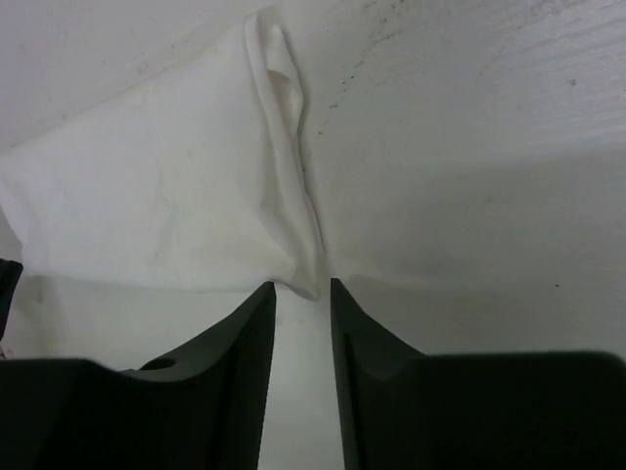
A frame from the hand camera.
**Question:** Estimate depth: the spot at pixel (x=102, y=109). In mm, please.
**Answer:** 240mm

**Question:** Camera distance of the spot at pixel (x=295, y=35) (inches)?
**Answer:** 5.7in

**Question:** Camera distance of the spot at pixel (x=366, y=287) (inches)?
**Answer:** 6.3in

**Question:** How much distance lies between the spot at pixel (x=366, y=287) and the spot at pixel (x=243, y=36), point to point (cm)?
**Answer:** 11.7cm

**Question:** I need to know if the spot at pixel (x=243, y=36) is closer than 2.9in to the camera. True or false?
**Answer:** false

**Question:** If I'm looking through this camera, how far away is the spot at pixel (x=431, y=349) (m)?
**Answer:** 0.149m

